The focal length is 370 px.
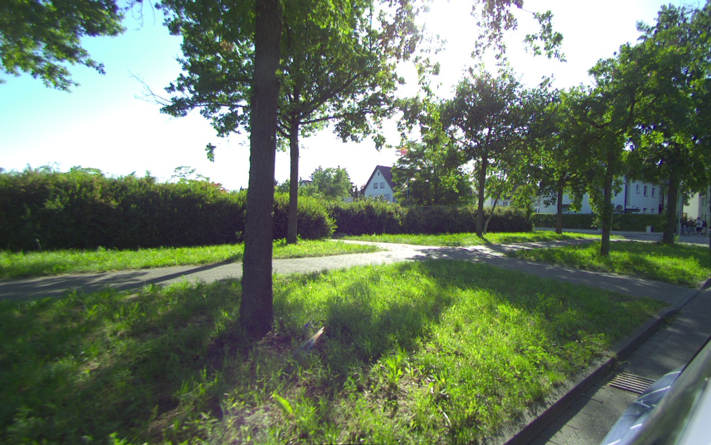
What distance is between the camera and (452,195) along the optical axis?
42625 millimetres

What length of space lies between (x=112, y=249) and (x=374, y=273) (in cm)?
795

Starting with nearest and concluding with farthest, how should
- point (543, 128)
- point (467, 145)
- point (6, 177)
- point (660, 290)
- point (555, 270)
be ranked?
point (660, 290)
point (555, 270)
point (6, 177)
point (543, 128)
point (467, 145)

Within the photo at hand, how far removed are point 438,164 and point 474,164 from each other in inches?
153

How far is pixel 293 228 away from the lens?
13.0 meters

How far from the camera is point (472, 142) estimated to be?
64.5 ft

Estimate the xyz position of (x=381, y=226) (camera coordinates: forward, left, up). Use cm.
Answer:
(2623, -218, -52)

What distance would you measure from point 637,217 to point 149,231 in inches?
1785

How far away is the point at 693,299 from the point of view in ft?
23.2

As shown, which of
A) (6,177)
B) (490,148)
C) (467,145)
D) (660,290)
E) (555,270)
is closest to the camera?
(660,290)

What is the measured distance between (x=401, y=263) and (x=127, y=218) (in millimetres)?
9468

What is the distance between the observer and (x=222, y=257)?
926cm

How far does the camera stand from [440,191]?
4352cm

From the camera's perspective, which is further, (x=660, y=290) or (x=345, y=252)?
(x=345, y=252)

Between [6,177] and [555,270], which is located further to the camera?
[6,177]

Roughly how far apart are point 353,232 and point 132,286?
1922cm

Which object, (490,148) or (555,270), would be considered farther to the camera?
(490,148)

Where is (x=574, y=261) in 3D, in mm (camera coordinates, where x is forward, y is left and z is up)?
(11294, -6879, -1271)

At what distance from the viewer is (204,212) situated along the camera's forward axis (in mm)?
13713

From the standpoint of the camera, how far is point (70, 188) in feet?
39.1

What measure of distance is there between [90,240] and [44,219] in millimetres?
1381

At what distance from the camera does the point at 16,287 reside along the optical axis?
18.8ft

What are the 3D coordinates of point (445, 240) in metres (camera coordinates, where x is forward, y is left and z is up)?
(16.67, -4.31, -0.99)
